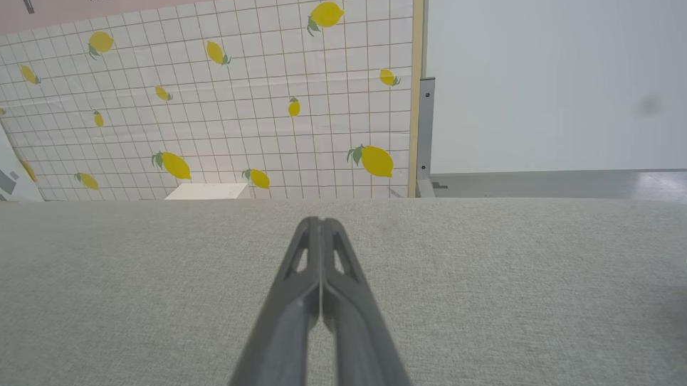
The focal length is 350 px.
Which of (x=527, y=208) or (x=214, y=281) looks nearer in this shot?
(x=214, y=281)

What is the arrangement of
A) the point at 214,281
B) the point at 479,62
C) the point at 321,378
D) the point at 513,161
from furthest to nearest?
the point at 513,161
the point at 479,62
the point at 214,281
the point at 321,378

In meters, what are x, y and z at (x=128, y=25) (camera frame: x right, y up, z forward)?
(-0.532, 0.417, 0.820)

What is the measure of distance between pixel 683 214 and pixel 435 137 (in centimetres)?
69.4

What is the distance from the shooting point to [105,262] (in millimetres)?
339

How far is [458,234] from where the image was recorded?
35.9 centimetres

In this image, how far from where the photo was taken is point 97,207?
472 mm

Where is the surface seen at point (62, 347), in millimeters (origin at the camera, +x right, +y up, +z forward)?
(-216, -119, 246)

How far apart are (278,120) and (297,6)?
0.270m

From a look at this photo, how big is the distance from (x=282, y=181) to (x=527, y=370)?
32.58 inches

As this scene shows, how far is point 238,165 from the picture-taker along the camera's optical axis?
979mm

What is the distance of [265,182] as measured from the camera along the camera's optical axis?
99.4 centimetres

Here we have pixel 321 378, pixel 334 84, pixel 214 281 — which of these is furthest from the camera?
pixel 334 84

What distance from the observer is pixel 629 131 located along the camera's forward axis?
98.8 centimetres

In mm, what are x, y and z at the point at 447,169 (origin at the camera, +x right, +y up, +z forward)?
(312, 70, 1096)

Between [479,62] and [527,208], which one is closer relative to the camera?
[527,208]

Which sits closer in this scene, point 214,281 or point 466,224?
point 214,281

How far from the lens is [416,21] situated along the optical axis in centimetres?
76.7

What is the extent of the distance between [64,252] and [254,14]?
25.56 inches

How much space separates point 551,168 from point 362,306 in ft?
3.768

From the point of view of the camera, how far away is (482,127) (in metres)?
1.022

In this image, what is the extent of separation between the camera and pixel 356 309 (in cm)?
7.4

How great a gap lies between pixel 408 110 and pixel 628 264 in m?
0.608
